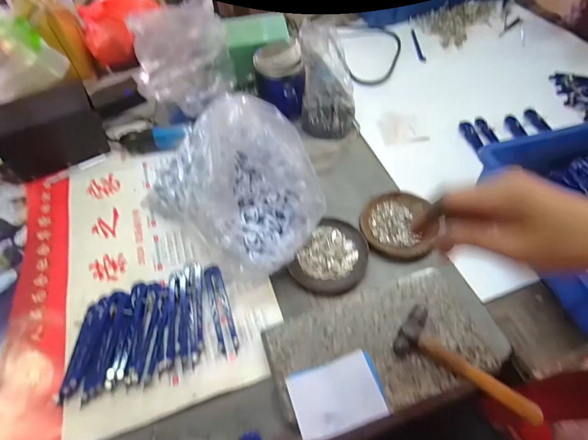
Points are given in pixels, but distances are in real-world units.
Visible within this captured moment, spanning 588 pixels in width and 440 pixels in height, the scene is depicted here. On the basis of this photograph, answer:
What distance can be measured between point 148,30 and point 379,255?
469 mm

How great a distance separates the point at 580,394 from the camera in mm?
639

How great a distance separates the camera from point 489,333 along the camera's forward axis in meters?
0.419

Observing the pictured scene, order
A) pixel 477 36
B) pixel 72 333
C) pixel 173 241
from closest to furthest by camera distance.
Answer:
pixel 72 333 → pixel 173 241 → pixel 477 36

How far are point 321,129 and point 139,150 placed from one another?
1.111ft

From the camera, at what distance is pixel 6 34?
648mm

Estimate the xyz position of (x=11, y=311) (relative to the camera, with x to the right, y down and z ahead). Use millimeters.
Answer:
(-385, 125, 466)

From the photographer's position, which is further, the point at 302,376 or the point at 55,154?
the point at 55,154

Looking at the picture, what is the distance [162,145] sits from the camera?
624 mm

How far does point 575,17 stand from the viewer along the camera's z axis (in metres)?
0.936

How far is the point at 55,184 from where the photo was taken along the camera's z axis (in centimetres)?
60.0

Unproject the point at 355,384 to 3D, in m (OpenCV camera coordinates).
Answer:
(0.067, 0.179, 0.370)

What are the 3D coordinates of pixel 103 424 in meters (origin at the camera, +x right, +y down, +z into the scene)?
(-0.217, 0.233, 0.388)

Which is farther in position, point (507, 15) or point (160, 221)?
point (507, 15)

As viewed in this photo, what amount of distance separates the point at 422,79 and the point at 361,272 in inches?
19.21

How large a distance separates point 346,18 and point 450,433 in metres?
0.903

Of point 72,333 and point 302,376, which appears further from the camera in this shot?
point 72,333

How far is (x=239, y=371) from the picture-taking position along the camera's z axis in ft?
1.358

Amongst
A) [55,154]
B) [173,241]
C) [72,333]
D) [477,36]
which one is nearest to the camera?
[72,333]

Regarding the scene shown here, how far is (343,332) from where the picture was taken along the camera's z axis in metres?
0.411

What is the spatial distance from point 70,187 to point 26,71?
0.281 meters

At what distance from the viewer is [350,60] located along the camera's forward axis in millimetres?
745

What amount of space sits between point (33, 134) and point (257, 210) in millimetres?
381
